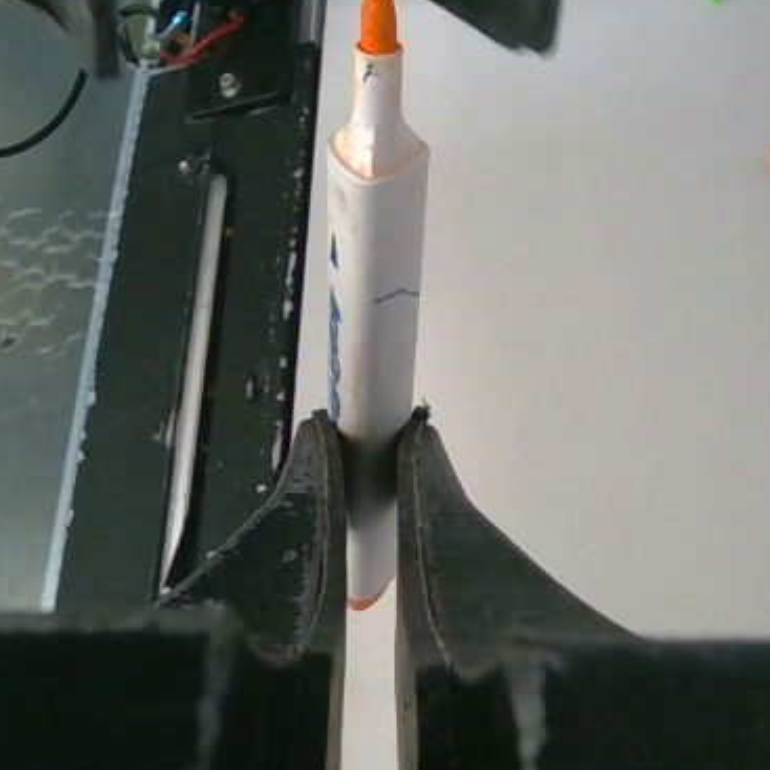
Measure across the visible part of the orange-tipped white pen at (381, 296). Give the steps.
Actual size ≈ 1.2 cm
Endpoints: (330, 296), (418, 296)
Apparent size = 418 - 330 = 88 px
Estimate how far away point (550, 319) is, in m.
0.41
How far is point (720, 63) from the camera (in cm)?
42.5
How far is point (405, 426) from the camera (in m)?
0.14
